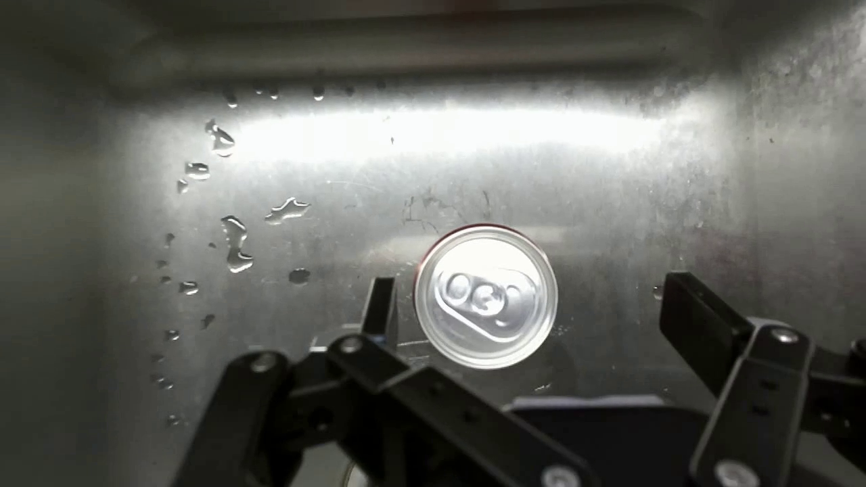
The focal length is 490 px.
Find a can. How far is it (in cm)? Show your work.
Position in the image: (485, 279)
Opposite edges: (414, 285), (556, 307)
Span in pixels = sqrt((556 - 414)^2 + (307 - 285)^2) = 144 px
True span: about 5.4 cm
Depth = focal length * true span / span in pixels = 490 * 5.4 / 144 = 18.4 cm
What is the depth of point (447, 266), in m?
0.19
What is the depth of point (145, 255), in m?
0.29
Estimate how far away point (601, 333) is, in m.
0.29
